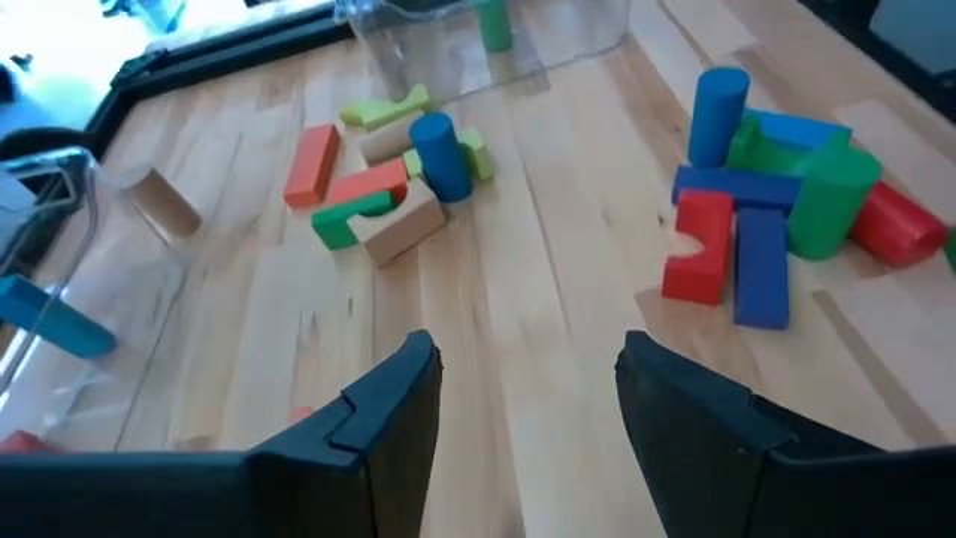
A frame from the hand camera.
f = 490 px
Operator: Compared with the jaws, is the long red block at pixel (695, 274) on the left or the right?
Robot: Right.
Operator: Distance of the blue bar block at pixel (67, 329) from the gripper fingertips? A rough figure will do. Write numbers in words.
Robot: Thirty-seven centimetres.
Operator: From the fingertips, how far forward (along the gripper axis) is the long red block at pixel (695, 274)? A rough figure will do. Write numbers in words.
Robot: Fifteen centimetres.
